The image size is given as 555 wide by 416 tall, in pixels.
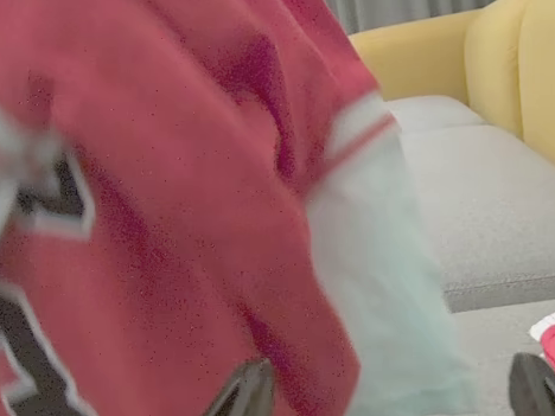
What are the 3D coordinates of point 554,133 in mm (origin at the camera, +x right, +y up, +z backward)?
(567, 161, -1180)

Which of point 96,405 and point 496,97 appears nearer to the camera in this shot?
point 96,405

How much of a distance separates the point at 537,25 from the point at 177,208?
52.93 inches

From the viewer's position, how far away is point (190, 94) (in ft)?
0.47

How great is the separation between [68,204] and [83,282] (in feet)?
0.06

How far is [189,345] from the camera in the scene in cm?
16.1

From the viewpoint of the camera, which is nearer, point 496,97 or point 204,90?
point 204,90

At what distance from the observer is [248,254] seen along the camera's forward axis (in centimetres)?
15.2

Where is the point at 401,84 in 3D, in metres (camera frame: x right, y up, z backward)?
(0.577, 0.567, -2.814)

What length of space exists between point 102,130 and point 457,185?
2.662ft

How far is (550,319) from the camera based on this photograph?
1.076 ft

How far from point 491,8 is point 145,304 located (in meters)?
2.18

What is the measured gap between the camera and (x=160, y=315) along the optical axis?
16.1cm

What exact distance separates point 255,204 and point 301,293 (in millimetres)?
27

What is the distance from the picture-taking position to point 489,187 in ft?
2.78

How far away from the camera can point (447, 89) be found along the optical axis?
108.32 inches

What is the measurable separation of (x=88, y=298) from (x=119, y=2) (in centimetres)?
6.8

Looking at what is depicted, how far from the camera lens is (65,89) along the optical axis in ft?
0.46

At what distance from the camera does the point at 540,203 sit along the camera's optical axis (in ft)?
2.43

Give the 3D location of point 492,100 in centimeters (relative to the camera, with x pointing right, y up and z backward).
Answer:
(67.8, 34.5, -186.2)
